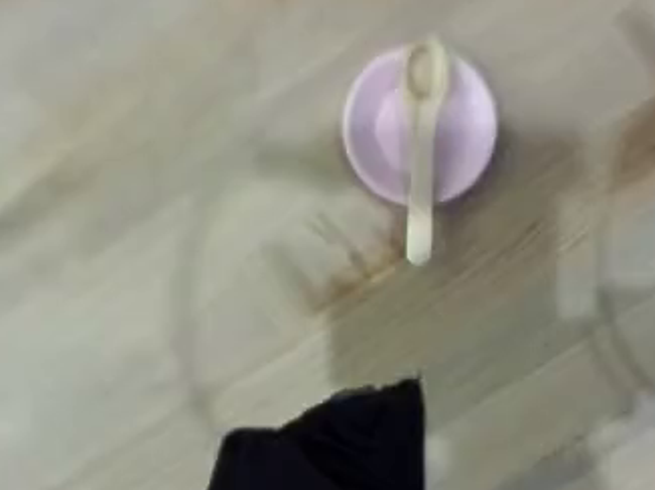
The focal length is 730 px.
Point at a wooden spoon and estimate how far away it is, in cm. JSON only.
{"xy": [424, 89], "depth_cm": 37.3}
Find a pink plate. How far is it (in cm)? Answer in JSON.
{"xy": [375, 115], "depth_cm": 38.0}
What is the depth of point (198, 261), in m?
0.40
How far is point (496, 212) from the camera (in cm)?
39.6
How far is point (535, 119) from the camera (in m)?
0.39
